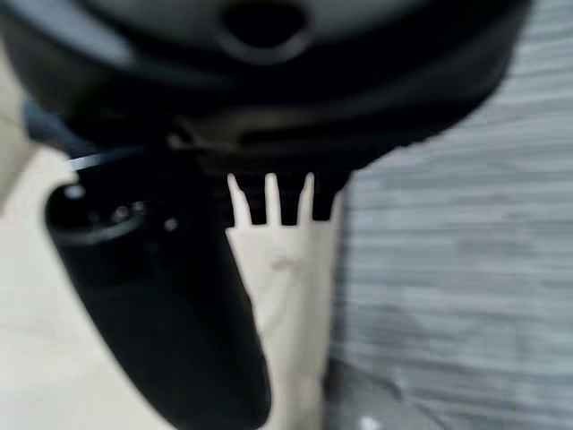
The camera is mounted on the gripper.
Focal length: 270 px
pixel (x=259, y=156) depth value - 6.4 cm
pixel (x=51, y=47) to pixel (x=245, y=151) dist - 3.5 cm
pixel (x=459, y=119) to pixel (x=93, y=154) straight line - 8.0 cm
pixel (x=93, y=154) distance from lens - 5.5 cm
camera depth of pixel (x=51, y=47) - 4.0 cm
